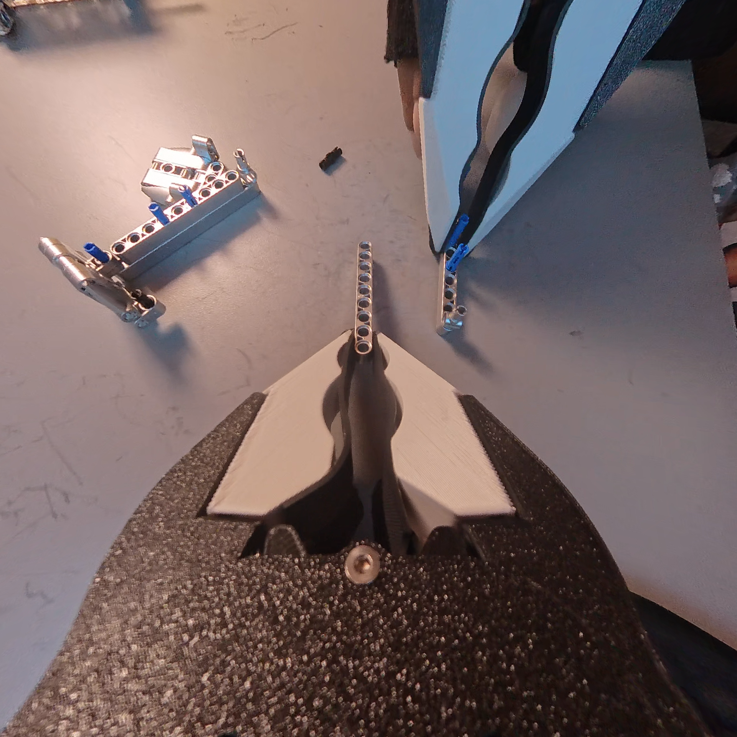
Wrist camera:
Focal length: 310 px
Q1. Compute the depth of the spot at pixel x=446, y=149 in camera coordinates.
A1. The depth of the spot at pixel x=446, y=149 is 129 millimetres.

Q2. Which is the more distant of the spot at pixel x=547, y=98 and the spot at pixel x=34, y=114?
A2. For the spot at pixel x=547, y=98 versus the spot at pixel x=34, y=114, the deeper object is the spot at pixel x=34, y=114.

Q3. Let me know the depth of the spot at pixel x=626, y=22.
A3. Relative to the camera, the spot at pixel x=626, y=22 sits at a depth of 105 millimetres.

Q4. Of the spot at pixel x=669, y=501 and the spot at pixel x=506, y=8, which one is farther from the camera?
A4. Of the two, the spot at pixel x=506, y=8 and the spot at pixel x=669, y=501, the farther is the spot at pixel x=669, y=501.

Q5. how far away is the spot at pixel x=295, y=109 from the camera in this shot
A5. From where the picture was taken, the spot at pixel x=295, y=109 is about 191 millimetres away.

